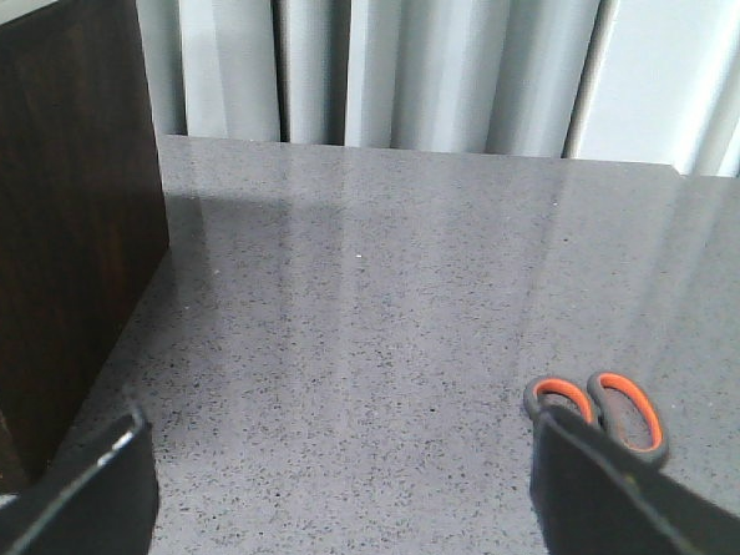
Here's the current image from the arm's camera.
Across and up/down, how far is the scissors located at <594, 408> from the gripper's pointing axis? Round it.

15cm right, 13cm down

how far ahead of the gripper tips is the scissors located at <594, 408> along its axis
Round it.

around 22cm

